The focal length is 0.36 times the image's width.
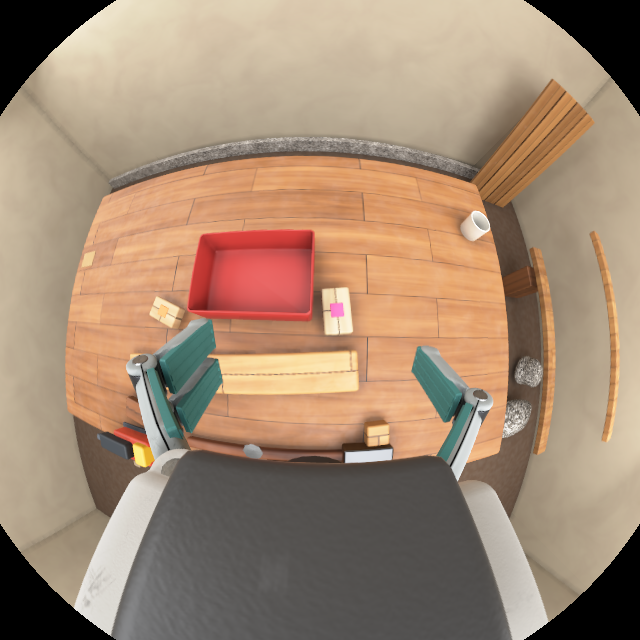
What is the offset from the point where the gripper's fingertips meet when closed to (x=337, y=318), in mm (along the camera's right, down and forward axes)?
(39, -25, 344)

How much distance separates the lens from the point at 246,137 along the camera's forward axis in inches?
53.69

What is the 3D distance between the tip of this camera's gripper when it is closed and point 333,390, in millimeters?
359

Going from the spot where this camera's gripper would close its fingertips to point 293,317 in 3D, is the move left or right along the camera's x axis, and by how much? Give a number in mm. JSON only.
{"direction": "left", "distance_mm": 50}

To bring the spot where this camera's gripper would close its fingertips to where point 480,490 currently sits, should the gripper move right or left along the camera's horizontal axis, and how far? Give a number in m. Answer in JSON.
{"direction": "right", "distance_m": 0.035}

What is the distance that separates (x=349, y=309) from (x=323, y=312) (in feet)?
0.181

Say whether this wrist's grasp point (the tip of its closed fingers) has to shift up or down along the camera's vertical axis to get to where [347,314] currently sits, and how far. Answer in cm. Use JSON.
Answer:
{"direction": "up", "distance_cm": 3.3}

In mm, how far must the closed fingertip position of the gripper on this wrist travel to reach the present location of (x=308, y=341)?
372

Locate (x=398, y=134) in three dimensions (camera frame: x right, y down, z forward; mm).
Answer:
(612, -1446, 1295)

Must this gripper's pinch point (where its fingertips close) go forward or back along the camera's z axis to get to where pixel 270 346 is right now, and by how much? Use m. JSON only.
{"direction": "forward", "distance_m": 0.367}

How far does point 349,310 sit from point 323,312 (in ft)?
0.180

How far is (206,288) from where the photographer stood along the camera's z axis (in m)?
0.496

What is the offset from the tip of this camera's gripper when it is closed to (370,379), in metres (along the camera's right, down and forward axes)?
(0.115, 0.111, 0.360)

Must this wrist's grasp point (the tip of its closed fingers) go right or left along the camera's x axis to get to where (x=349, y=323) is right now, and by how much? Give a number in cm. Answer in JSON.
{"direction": "right", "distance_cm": 6.4}

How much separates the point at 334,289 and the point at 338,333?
9.4 centimetres

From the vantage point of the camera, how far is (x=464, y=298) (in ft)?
1.723

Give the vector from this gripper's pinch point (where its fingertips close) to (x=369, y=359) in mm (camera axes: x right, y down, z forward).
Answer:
(113, 66, 367)

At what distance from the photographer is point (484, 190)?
4.393 feet

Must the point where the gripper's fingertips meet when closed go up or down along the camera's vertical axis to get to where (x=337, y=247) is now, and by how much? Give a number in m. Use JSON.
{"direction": "up", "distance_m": 0.198}

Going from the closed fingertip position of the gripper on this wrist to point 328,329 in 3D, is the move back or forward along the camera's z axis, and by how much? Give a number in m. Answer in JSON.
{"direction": "forward", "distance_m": 0.340}
